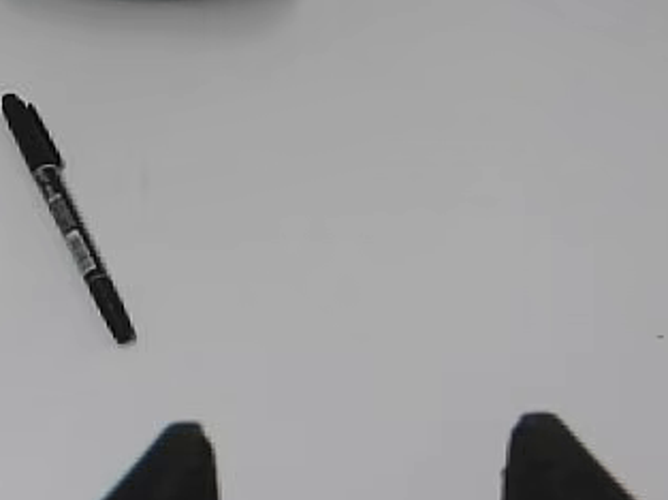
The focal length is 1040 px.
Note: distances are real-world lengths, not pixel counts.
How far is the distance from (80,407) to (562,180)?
0.740ft

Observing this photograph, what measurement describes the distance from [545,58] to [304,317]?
0.193 m

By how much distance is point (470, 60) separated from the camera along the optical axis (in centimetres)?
50.6

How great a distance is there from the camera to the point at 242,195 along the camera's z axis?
447 millimetres

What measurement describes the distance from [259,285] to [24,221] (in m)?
0.101

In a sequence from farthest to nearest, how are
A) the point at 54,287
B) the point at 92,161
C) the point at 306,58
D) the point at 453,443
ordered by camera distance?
the point at 306,58 → the point at 92,161 → the point at 54,287 → the point at 453,443

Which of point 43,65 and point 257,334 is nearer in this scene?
point 257,334

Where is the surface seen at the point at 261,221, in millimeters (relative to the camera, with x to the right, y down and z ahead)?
(-30, -12, 439)

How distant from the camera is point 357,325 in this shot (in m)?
0.407

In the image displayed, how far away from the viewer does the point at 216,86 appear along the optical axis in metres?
0.488

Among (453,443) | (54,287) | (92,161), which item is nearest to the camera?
(453,443)

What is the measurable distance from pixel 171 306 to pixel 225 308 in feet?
0.068

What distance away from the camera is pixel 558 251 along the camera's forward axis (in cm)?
43.5

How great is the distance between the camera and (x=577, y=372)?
1.305 ft

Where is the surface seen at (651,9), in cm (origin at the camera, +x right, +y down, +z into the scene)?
(16.3, -12.3, 53.6)

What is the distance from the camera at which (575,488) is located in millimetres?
98

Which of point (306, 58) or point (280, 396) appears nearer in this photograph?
point (280, 396)

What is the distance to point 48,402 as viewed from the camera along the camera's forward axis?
0.382 m

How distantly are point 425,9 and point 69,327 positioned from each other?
245 millimetres

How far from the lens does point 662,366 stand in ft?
1.317

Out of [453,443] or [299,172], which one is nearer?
[453,443]

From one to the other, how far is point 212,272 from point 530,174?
14.8cm

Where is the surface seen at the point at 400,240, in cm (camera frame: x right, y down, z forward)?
(2.8, -0.4, 43.6)
